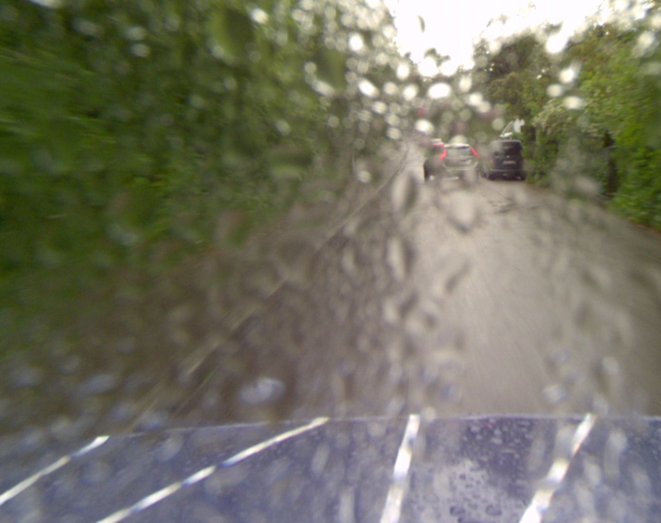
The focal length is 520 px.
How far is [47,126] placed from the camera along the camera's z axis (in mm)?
5046

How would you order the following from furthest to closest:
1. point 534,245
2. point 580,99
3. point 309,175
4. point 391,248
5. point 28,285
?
1. point 309,175
2. point 580,99
3. point 391,248
4. point 534,245
5. point 28,285

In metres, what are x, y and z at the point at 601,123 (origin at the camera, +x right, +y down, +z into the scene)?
(6.38, -3.15, 11.11)

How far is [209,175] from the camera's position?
9.33 metres

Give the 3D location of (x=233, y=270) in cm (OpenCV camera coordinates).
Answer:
(-117, 6, 722)

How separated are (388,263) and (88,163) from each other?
4.11m

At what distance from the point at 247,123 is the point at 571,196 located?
912 cm

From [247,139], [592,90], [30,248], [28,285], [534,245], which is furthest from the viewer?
[592,90]

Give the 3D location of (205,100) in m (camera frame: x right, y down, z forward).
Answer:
(-1.68, -2.22, 7.30)

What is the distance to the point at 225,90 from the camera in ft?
26.8

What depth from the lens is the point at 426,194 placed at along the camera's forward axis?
17510 millimetres

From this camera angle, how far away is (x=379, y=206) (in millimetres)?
15008

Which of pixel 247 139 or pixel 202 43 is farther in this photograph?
pixel 247 139

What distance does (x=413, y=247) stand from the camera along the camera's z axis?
28.1 feet

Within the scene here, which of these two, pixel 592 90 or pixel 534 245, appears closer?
pixel 534 245

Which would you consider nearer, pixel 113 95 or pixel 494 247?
pixel 113 95

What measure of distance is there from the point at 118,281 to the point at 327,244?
357 cm

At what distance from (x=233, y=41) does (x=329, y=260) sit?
3548mm

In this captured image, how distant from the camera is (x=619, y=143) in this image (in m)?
9.86

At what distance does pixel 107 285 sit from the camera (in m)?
5.73

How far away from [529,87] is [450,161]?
428cm

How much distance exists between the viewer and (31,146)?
4.18m

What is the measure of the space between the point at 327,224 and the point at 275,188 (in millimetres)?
1737
